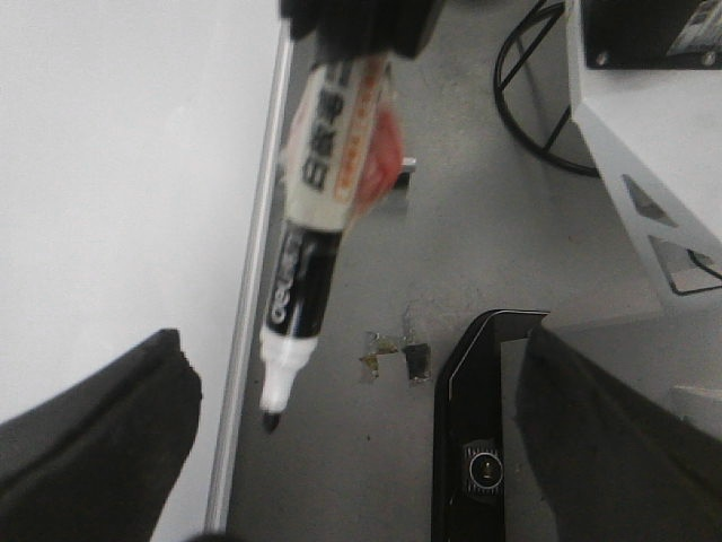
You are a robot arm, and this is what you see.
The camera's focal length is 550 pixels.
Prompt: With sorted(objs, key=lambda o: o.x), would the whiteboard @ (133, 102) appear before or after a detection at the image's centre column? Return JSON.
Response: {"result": "before"}

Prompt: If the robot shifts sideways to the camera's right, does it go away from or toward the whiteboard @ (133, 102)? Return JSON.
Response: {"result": "away from"}

